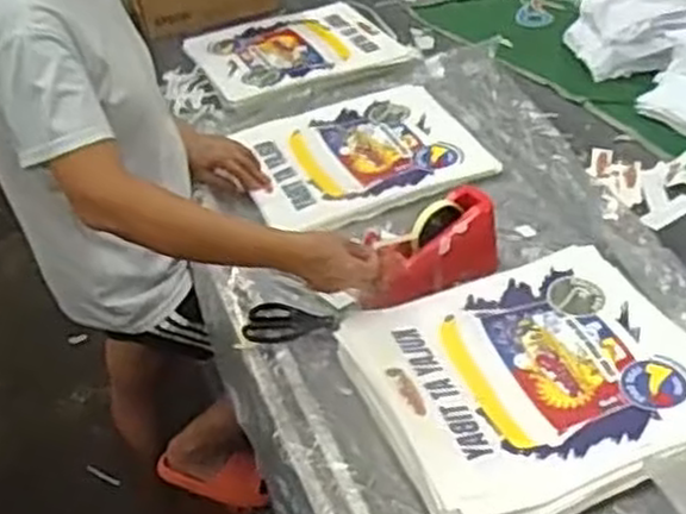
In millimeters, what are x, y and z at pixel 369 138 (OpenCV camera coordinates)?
(48, -202, 1499)

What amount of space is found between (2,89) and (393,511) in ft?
2.150

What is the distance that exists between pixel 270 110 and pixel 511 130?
0.453m

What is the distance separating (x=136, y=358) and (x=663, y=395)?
3.248 feet

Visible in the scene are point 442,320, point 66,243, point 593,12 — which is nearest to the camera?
point 442,320

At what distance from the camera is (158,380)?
5.495 feet

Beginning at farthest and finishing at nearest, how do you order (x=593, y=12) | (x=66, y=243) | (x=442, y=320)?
1. (x=593, y=12)
2. (x=66, y=243)
3. (x=442, y=320)

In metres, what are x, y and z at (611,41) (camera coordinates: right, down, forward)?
(0.507, -0.407, 1.624)

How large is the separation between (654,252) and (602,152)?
0.317 m

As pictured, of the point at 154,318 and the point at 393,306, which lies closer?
the point at 393,306

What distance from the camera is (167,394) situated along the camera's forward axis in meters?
1.685

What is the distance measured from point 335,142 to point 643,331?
0.647 metres

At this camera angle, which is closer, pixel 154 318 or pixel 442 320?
pixel 442 320

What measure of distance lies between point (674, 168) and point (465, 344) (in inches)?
21.04

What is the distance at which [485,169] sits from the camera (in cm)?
141.9

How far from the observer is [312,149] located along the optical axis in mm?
1486

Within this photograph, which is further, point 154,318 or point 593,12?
point 593,12

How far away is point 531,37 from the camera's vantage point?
5.948 feet

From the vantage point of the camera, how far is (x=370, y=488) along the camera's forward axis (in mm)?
944

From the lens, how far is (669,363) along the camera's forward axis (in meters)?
1.029

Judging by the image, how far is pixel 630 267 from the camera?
1.159 m

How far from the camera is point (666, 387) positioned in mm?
1002

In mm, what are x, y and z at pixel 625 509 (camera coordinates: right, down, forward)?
(293, 260, 906)
